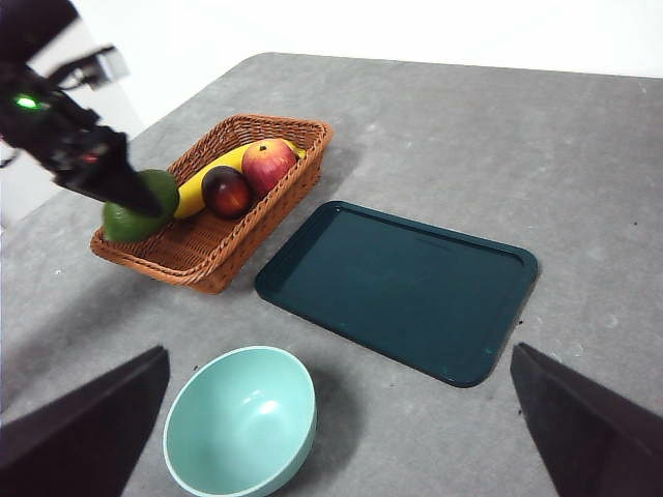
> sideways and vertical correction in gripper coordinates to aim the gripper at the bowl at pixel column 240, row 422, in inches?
Left 3.3 in and down 8.3 in.
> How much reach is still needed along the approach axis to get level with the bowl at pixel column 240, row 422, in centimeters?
21.3 cm.
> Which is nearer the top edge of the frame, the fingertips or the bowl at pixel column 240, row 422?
The fingertips.
